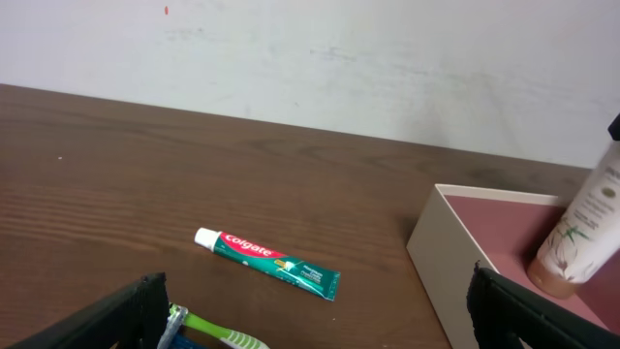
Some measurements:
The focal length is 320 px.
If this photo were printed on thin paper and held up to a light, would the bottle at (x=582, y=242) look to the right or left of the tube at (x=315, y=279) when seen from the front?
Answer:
Right.
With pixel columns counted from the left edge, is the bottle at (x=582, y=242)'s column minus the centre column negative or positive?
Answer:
Positive.
